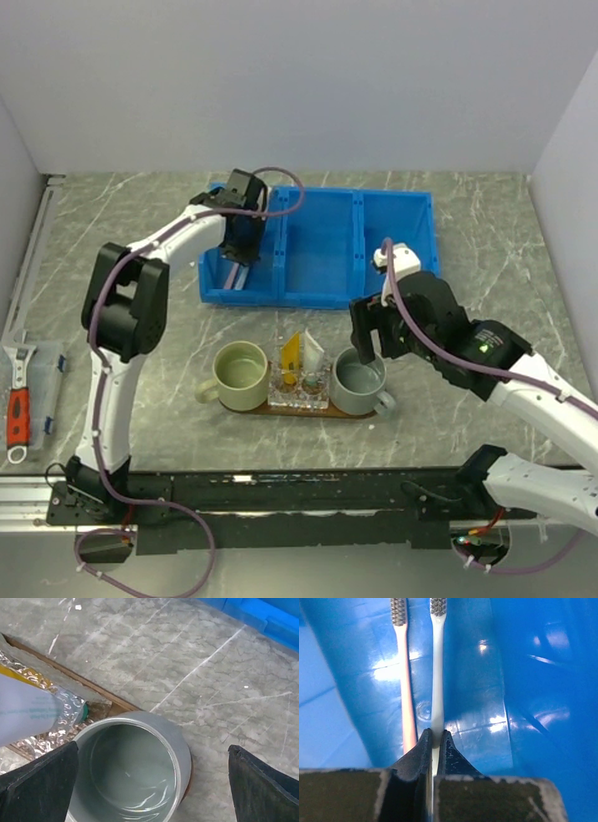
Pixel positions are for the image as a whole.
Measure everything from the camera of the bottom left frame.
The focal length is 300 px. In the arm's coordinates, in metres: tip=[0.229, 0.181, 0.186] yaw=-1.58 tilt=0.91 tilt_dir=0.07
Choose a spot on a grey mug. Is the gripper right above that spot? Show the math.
Grey mug: at (129, 776)
Spot straight below the gripper: (164, 741)
Error right in the picture: about -0.043 m
Error up in the picture: about -0.039 m
Picture right, in the arm's axes = (cos(yaw), sin(yaw)) = (cos(-1.58), sin(-1.58)) = (-0.009, -1.000)
Picture up, in the arm's axes = (-sin(yaw), cos(yaw)) = (1.000, -0.009)
Move = error right * picture right + error up * picture up = -0.043 * (-0.009, -1.000) + (-0.039) * (1.000, -0.009) = (-0.039, 0.043) m
Goal = tip + move = (0.229, 0.181) + (-0.039, 0.043) = (0.190, 0.224) m
Length of the move = sqrt((-0.039)^2 + 0.043^2) = 0.058 m
Lined up (within 0.02 m)? 0.058 >= 0.02, so no
